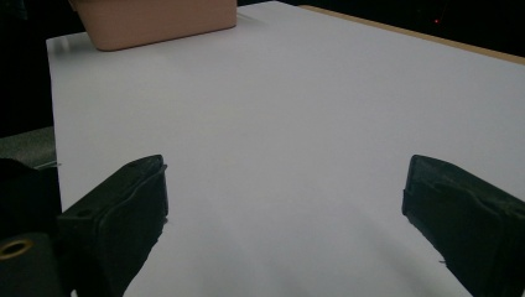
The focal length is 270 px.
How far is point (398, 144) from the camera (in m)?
0.219
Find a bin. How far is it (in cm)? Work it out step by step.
Position in the image: (161, 21)
Edges: (83, 25), (235, 25)
Apparent span = 235 - 83 = 152 px
Actual span: about 23.8 cm
Depth = focal length * actual span / apparent span = 270 * 23.8 / 152 = 42.3 cm
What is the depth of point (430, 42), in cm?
41.2
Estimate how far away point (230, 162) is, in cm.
21.0
